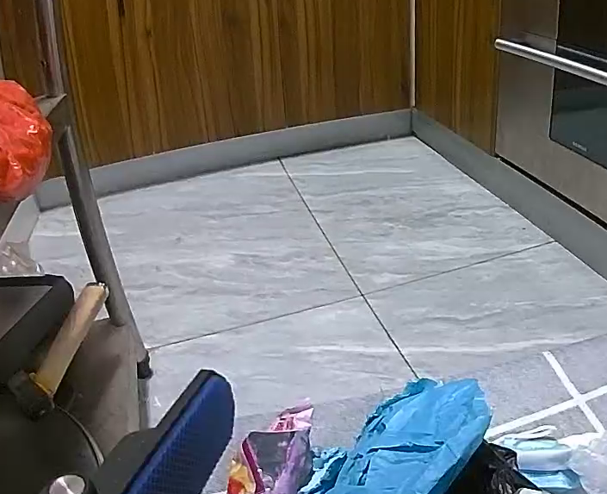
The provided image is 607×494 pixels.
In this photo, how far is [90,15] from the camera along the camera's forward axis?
1.254 metres

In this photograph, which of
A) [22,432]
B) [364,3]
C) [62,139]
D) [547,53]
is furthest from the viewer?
[364,3]

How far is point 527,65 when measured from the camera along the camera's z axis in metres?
0.983

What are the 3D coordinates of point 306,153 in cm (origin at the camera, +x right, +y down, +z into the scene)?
(0.3, -28.4, 160.6)

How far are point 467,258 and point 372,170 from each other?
510 mm

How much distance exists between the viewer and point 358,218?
1.233m

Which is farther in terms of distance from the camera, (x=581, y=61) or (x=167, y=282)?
(x=167, y=282)

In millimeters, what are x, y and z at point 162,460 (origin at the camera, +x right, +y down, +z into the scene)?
(-27, 37, 86)

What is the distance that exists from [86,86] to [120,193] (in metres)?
0.331

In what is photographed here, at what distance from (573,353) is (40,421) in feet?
1.734

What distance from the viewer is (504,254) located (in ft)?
3.368

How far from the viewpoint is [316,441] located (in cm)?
41.5

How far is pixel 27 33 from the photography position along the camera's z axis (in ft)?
4.034

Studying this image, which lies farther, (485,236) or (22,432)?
(485,236)

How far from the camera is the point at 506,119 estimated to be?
1115mm

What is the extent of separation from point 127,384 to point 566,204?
2.841ft

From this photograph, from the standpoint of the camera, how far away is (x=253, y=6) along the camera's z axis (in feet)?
4.435

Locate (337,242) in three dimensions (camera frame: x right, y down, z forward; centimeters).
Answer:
(7.4, -0.9, 114.8)

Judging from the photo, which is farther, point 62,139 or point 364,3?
point 364,3

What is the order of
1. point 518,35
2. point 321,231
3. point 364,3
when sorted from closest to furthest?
point 518,35, point 321,231, point 364,3

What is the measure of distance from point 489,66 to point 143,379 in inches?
38.84

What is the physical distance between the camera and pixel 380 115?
5.271 feet

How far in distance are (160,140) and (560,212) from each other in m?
1.085
